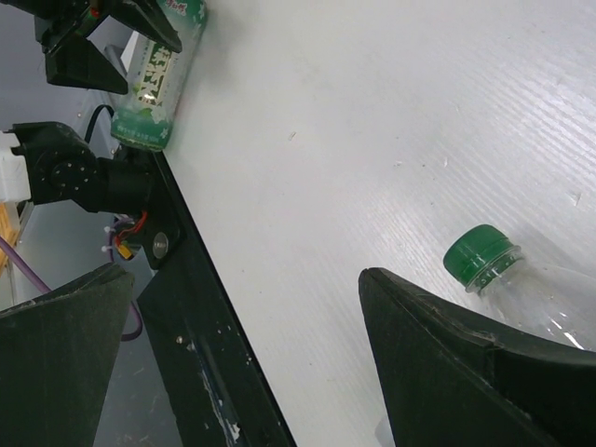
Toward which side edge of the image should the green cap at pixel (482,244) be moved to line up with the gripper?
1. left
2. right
1

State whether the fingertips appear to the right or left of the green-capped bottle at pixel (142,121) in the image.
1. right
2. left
1

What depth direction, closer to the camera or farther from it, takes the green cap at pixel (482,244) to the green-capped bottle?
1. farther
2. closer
1

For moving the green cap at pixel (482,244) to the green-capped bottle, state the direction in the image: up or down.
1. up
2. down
1

